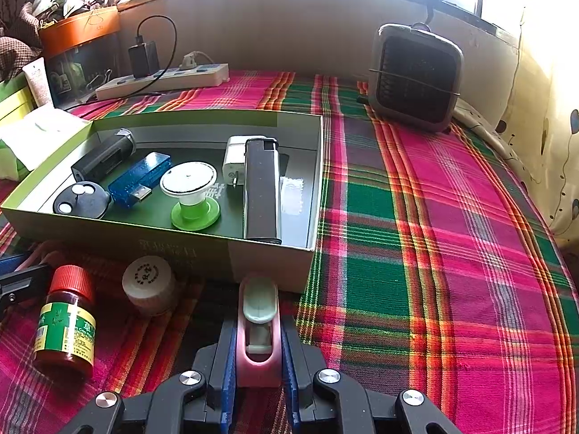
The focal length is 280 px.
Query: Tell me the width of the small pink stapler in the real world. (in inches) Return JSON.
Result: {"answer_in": 0.7}
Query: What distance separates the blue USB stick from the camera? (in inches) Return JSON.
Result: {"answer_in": 7.5}
